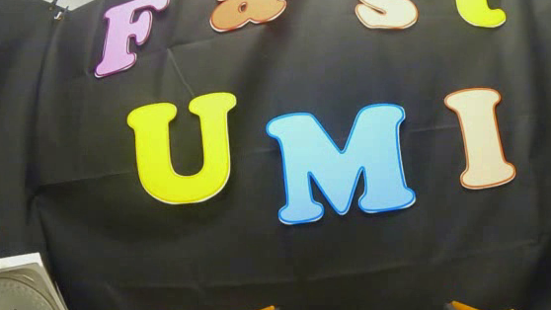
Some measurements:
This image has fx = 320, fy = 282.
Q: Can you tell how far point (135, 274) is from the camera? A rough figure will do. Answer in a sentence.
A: The picture puts point (135, 274) at a depth of 92cm.
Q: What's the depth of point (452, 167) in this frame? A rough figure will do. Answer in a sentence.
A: The range from the camera to point (452, 167) is 73cm.
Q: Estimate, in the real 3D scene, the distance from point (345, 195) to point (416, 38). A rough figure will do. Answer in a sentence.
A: The 3D distance between point (345, 195) and point (416, 38) comes to 55cm.
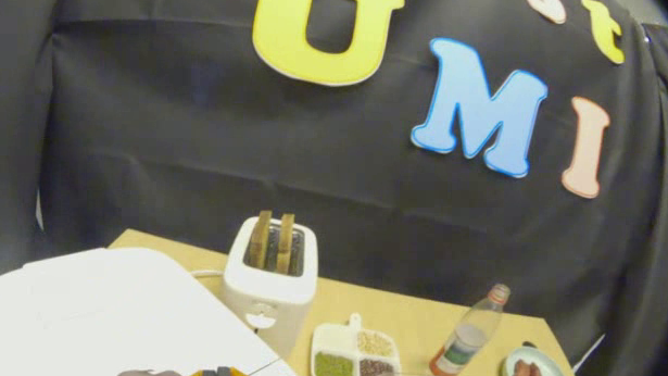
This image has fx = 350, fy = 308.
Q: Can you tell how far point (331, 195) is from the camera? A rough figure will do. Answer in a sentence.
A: The picture puts point (331, 195) at a depth of 85cm.
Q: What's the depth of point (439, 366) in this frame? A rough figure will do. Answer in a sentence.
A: The range from the camera to point (439, 366) is 53cm.
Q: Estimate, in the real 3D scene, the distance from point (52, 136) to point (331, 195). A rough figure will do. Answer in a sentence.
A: The 3D distance between point (52, 136) and point (331, 195) comes to 77cm.
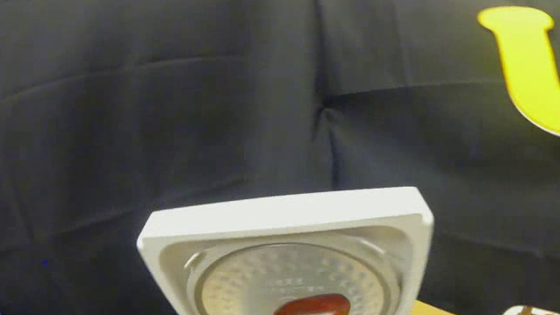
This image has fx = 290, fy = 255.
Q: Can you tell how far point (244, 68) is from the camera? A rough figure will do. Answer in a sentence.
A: The picture puts point (244, 68) at a depth of 78cm.
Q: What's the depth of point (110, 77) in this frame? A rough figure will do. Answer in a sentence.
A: The range from the camera to point (110, 77) is 61cm.
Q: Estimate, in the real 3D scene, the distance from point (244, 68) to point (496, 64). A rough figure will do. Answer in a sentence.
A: The 3D distance between point (244, 68) and point (496, 64) comes to 64cm.
